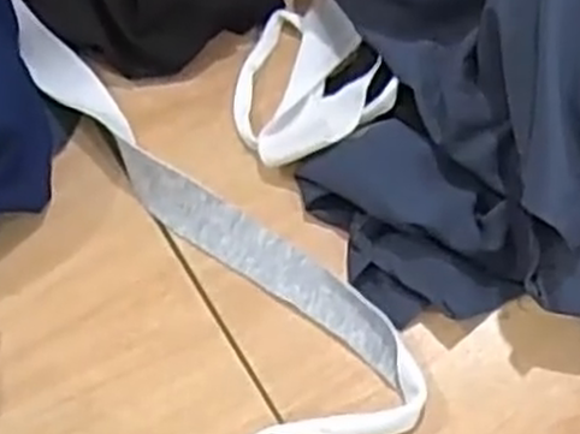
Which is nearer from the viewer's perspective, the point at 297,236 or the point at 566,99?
the point at 566,99

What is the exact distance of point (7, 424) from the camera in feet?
1.44

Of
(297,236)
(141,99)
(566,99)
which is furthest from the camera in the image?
(141,99)

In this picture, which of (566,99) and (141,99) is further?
(141,99)

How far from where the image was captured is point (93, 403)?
17.40 inches

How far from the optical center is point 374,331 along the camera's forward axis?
0.44m

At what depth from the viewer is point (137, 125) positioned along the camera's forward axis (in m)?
0.52

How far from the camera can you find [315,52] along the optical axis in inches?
20.52

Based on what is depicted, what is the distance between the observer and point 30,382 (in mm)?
449

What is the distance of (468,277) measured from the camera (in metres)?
0.45

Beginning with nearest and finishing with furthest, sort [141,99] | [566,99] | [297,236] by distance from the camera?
[566,99] → [297,236] → [141,99]

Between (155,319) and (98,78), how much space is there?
6.11 inches

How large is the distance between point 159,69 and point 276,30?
7.2 centimetres

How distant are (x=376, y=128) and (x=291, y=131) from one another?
0.152ft

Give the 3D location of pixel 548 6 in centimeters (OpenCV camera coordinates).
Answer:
(11.7, -9.5, 41.0)

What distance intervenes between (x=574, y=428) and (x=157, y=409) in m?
0.20

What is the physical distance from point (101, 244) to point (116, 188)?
0.04 m

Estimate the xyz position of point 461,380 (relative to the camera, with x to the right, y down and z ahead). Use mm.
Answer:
(83, 79, 427)

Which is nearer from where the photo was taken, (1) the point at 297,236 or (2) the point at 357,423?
(2) the point at 357,423

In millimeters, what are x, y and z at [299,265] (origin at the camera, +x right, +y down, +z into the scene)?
(5, 25, 463)

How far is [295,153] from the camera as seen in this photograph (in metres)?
0.48

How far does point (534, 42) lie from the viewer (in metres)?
0.41

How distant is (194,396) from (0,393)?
0.10m
